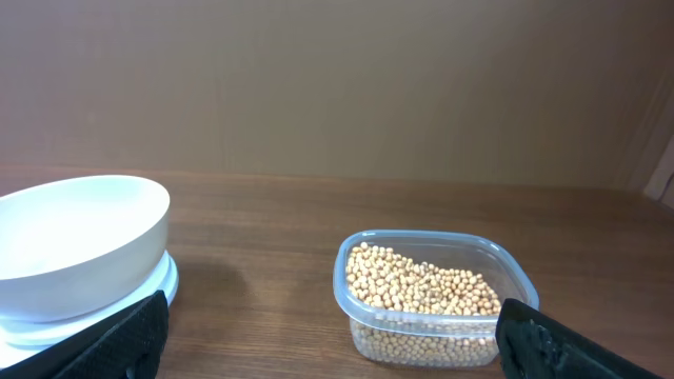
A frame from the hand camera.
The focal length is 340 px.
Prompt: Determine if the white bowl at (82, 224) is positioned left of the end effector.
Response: yes

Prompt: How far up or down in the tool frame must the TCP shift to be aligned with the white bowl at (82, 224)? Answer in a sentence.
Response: It's 11.4 cm down.

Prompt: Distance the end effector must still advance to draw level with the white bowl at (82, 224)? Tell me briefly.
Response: 23.9 cm in the pointing direction.

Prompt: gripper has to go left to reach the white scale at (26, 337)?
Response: yes

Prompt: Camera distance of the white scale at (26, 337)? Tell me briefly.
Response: 26.0 cm from the camera.

